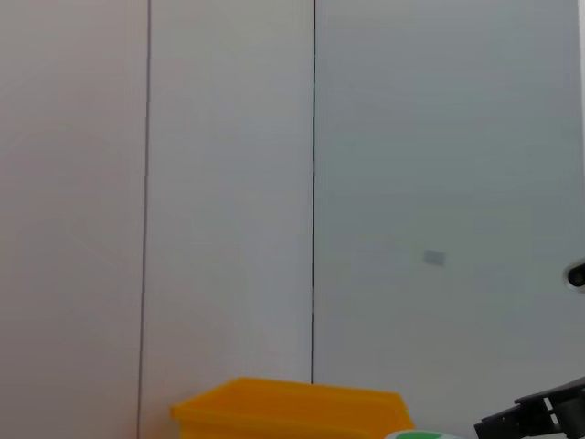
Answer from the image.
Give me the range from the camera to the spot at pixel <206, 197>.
25.2 in
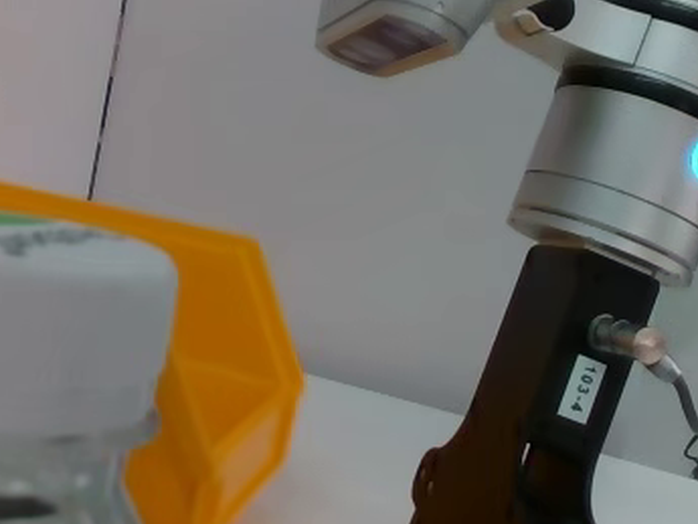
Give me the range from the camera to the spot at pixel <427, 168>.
32.4 in
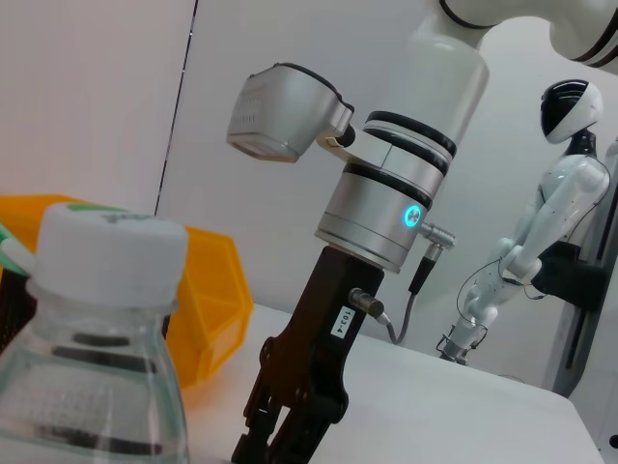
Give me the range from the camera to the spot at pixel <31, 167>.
23.1 in
